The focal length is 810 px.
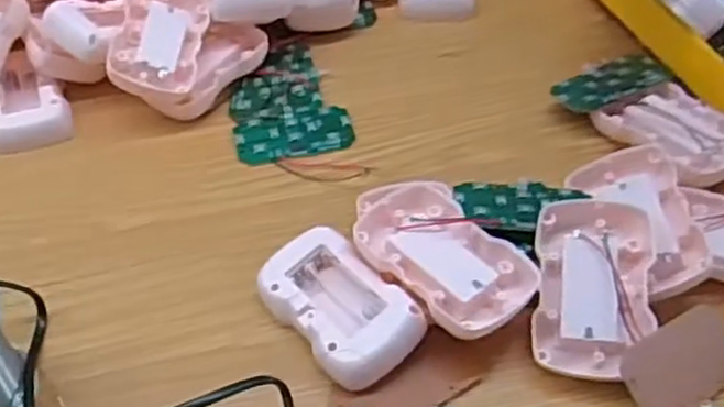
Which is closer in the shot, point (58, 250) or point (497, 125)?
point (58, 250)

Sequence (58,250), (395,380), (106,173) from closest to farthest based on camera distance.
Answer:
(395,380)
(58,250)
(106,173)

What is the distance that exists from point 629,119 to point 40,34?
375 mm

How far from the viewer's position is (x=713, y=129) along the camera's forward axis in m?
0.493

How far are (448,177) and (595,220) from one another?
0.305ft

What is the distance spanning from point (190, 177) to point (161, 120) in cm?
5.4

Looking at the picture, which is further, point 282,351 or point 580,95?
point 580,95

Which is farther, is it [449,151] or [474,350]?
[449,151]

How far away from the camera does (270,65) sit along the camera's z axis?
0.551m

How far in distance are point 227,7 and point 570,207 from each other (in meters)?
0.257

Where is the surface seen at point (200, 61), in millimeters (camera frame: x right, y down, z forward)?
(-106, -93, 532)

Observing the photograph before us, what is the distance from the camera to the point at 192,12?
54.5 cm

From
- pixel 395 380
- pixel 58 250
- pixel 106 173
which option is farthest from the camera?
pixel 106 173

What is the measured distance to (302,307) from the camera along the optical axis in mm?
399

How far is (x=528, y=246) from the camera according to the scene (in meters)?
0.418

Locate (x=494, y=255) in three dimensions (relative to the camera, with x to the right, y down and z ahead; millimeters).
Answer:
(65, 26, 409)

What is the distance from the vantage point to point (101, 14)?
52.4 cm

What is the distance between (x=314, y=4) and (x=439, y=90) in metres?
0.106

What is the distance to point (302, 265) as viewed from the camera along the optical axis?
41.4 centimetres

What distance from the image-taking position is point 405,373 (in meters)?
0.391

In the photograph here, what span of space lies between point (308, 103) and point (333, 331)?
0.630 ft

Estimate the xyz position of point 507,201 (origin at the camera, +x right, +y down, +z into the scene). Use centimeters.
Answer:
(7.8, 0.0, 44.8)

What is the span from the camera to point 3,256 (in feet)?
1.424
